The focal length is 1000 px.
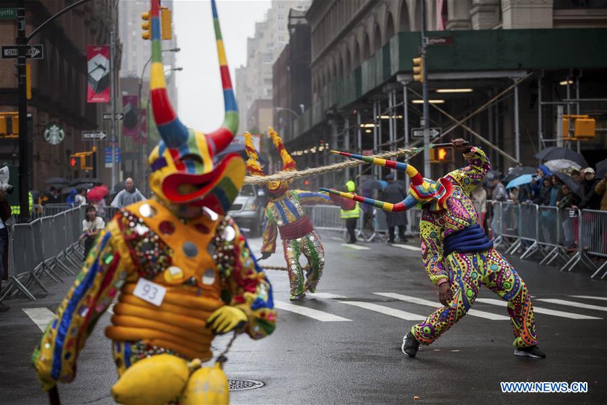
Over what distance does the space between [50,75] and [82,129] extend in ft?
46.3

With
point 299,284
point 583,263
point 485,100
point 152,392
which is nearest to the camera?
point 152,392

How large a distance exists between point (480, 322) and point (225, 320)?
8.14m

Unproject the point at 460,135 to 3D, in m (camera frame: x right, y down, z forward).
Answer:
(6.82, -2.90, 43.19)

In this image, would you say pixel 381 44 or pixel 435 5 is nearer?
pixel 435 5

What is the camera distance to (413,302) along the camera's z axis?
47.9ft

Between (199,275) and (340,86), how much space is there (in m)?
44.4

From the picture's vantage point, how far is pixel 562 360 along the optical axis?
30.9ft

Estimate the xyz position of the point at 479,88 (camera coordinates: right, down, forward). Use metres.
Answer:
(6.60, -4.28, 37.34)

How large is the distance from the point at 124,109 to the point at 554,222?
1705 inches

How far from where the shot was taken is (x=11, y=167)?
21938 millimetres

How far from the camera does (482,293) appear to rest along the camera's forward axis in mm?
16328

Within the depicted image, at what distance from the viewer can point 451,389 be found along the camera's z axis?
322 inches

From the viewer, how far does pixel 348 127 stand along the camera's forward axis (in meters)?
48.4

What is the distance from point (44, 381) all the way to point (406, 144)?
92.5 feet

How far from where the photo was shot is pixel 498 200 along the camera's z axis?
25.0m

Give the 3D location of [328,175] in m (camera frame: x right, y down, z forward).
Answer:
(1.37, -1.44, 53.94)

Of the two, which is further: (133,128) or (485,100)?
(133,128)

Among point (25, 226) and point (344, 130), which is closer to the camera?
point (25, 226)

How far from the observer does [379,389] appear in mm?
8164

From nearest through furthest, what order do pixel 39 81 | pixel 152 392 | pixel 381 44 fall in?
pixel 152 392 < pixel 39 81 < pixel 381 44

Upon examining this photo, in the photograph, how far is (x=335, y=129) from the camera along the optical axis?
51.4 m

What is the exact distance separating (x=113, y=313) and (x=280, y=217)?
9.74m
